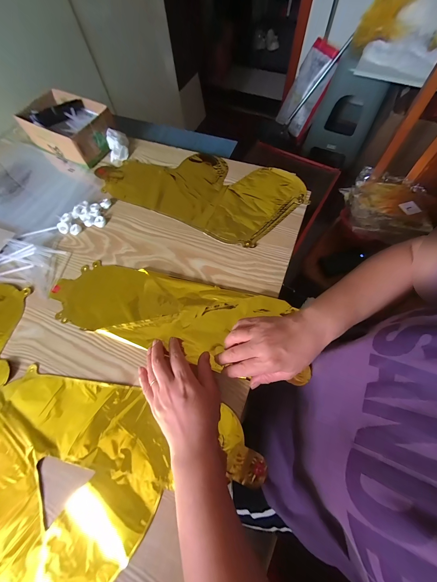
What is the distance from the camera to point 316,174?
871mm

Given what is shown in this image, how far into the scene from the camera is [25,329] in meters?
0.363

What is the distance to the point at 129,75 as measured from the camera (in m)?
1.093

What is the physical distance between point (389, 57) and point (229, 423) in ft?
6.678

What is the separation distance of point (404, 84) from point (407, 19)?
101.6 cm

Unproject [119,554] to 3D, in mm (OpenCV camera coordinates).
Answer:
(-115, 305, 247)

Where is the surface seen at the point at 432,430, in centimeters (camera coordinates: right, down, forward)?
(15.9, 10.4, 15.9)

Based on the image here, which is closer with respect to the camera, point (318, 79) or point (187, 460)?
point (187, 460)

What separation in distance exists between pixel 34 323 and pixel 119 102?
1.401m

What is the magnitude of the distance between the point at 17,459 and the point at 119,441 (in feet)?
0.450

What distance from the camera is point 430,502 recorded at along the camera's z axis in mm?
139

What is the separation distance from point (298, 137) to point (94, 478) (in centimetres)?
230.3

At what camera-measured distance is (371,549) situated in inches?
5.95

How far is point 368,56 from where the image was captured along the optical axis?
1268mm

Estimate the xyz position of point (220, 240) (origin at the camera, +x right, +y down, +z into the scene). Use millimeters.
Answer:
(3, -98, 414)

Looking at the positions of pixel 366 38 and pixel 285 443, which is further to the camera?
pixel 366 38

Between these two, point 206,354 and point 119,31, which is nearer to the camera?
point 206,354

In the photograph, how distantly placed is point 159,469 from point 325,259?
0.762 metres

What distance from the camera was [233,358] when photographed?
283 millimetres

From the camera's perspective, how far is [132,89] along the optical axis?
1.150m

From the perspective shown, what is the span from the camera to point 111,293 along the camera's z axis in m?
0.375

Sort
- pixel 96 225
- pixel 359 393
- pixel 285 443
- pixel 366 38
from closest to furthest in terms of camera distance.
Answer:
pixel 359 393 → pixel 285 443 → pixel 96 225 → pixel 366 38

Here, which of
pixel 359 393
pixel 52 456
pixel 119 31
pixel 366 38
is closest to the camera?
pixel 359 393
